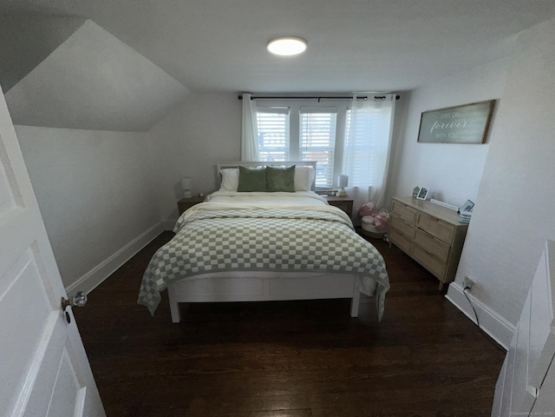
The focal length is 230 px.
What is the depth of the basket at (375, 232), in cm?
338.1
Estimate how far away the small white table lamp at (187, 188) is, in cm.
340.6
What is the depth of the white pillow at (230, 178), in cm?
320.7
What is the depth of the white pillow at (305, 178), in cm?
324.8
